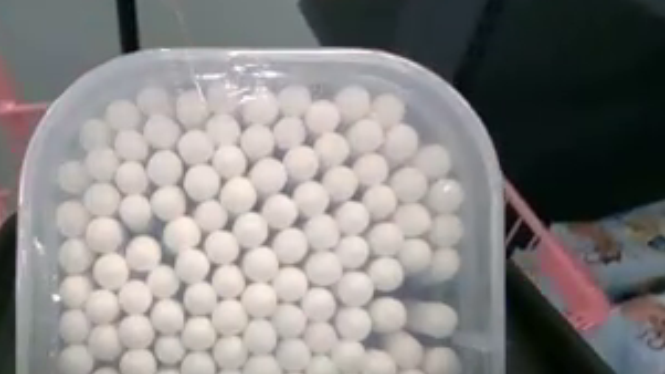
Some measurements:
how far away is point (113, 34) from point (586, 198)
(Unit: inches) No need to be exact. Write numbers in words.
forty-eight inches
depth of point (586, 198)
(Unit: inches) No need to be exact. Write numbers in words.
forty-one inches
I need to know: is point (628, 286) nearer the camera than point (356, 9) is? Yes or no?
yes
